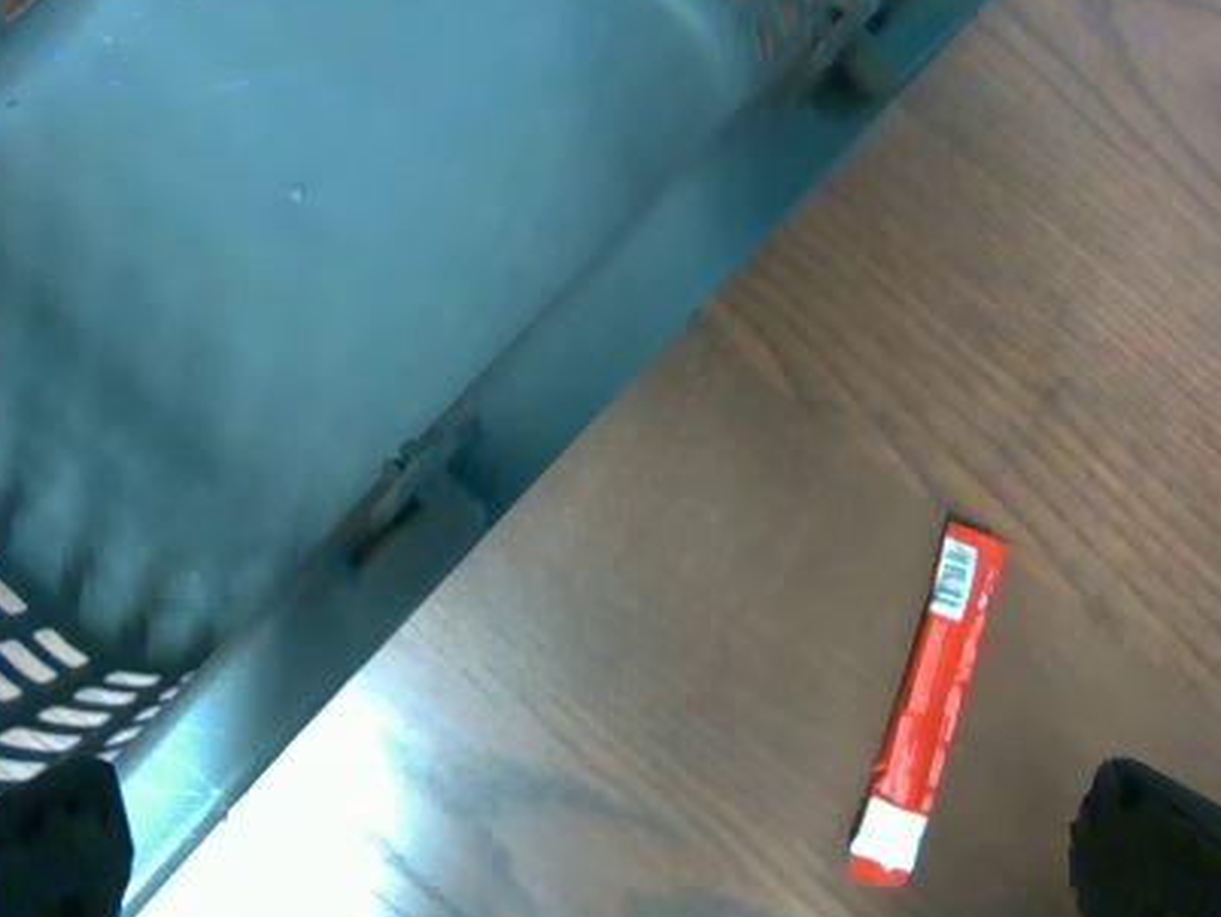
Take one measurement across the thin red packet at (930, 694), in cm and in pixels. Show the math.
Physical span ~ 16.0 cm
Endpoints: (873, 886), (980, 531)
Apparent span = sqrt((980 - 873)**2 + (886 - 531)**2) = 371 px
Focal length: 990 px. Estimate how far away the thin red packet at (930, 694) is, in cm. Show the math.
Depth = focal length * physical span / apparent span = 990 * 16.0 / 371 = 42.7 cm
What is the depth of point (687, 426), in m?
0.430
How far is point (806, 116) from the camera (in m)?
0.158
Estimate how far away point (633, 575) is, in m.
0.423
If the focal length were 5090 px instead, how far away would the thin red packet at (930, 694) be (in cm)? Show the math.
Depth = focal length * physical span / apparent span = 5090 * 16.0 / 371 = 219.5 cm
